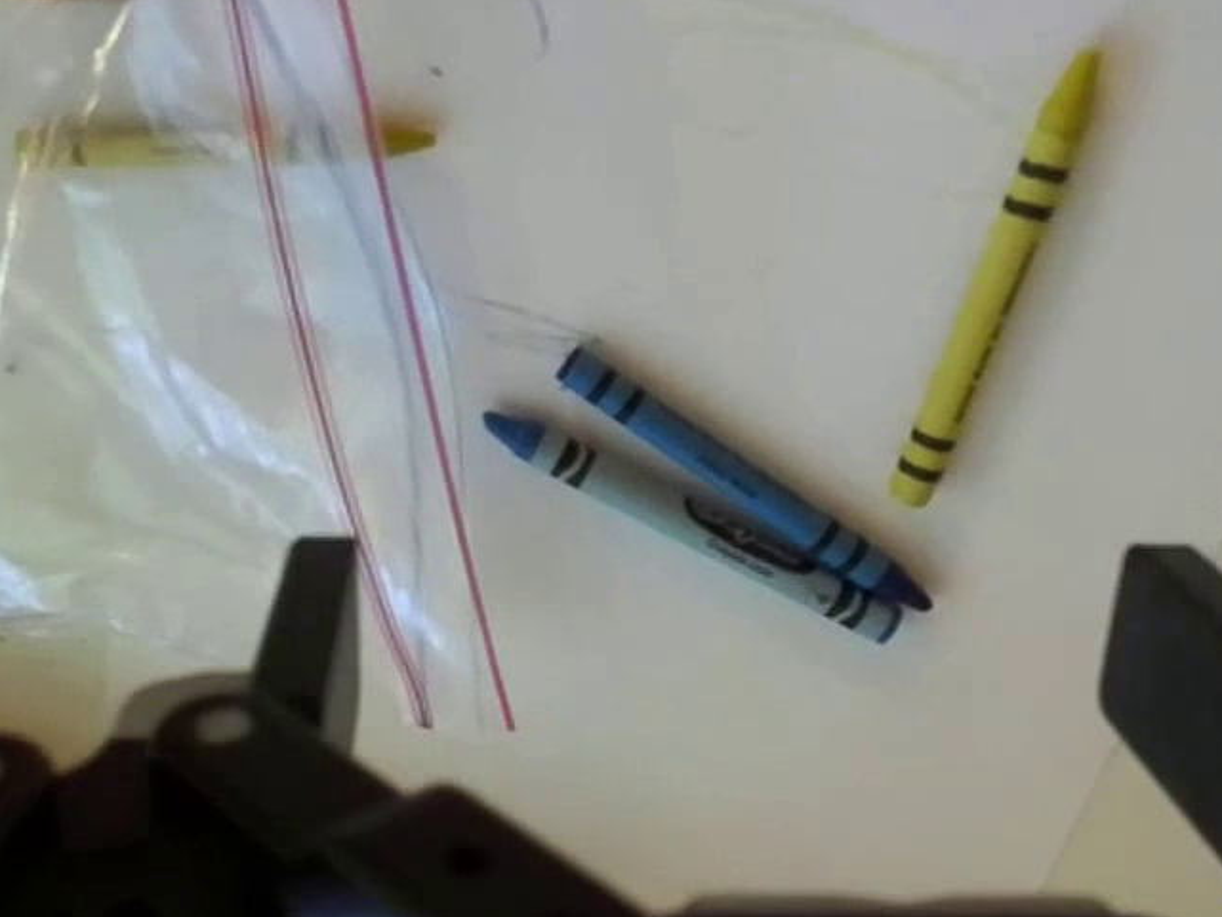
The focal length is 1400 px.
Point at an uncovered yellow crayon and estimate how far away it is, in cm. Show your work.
Pixel: (990, 294)
Endpoints: (908, 505), (1092, 49)
Size in the image = √((1092 − 908)² + (505 − 49)²) = 492 px
Physical size ≈ 8.5 cm
Distance = focal length × physical size ÷ size in the image = 1400 × 8.5 ÷ 492 = 24.2 cm
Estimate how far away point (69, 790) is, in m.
0.114
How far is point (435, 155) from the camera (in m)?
0.259
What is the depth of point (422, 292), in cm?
27.2
